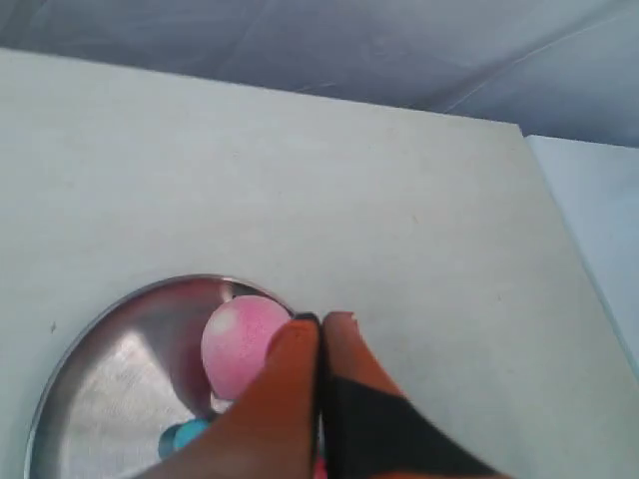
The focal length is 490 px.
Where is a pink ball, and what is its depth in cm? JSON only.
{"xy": [240, 344], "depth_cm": 37.3}
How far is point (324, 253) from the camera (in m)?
0.55
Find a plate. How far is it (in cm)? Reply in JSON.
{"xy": [119, 348], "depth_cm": 38.3}
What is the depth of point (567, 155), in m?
1.10
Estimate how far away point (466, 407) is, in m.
0.58
